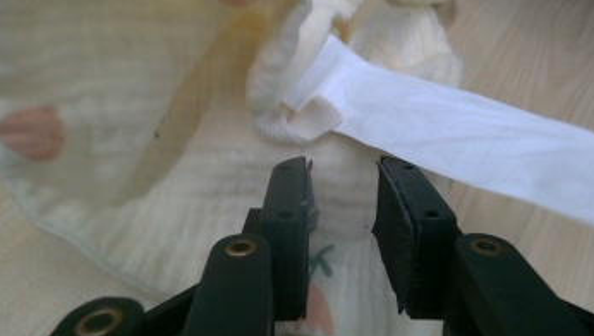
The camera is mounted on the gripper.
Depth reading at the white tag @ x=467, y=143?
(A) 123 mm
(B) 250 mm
A
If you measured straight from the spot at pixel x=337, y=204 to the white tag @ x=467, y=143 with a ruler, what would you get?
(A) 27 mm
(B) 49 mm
B
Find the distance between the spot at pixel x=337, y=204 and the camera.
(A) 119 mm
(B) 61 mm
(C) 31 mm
A
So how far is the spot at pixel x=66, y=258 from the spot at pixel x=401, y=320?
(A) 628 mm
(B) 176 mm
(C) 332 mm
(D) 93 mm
D
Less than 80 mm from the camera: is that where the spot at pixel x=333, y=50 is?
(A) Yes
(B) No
B
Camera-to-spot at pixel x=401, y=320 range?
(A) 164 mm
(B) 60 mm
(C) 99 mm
C
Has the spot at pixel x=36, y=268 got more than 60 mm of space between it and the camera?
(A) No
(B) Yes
B
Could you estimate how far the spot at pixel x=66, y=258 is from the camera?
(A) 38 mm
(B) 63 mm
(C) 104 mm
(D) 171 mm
C
